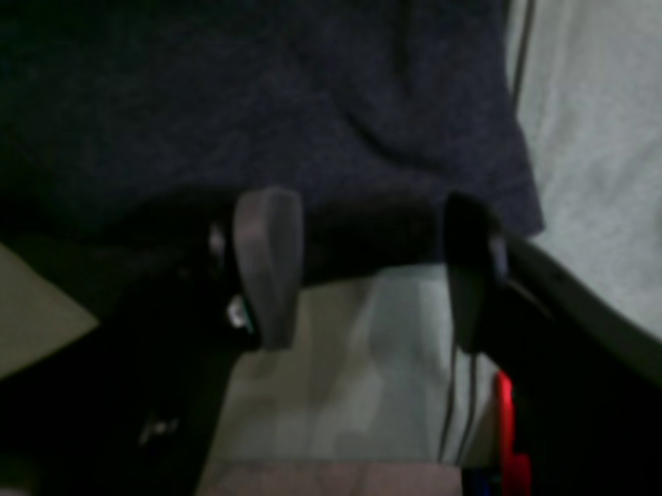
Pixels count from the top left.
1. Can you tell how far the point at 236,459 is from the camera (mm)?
approximately 164 millimetres
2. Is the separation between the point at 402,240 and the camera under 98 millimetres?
no
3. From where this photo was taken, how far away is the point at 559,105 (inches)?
approximately 5.1 inches
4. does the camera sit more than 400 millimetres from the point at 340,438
no
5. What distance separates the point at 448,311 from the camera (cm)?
approximately 14.7 centimetres
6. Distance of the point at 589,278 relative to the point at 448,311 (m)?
approximately 0.057 metres
